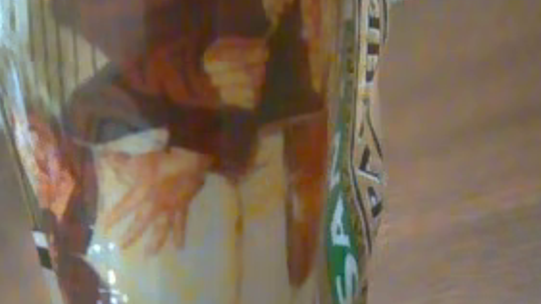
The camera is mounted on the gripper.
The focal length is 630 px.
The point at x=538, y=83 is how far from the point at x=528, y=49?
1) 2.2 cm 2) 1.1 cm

1

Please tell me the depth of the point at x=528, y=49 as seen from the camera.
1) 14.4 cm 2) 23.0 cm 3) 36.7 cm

3

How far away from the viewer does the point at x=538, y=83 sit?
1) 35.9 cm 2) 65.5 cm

1

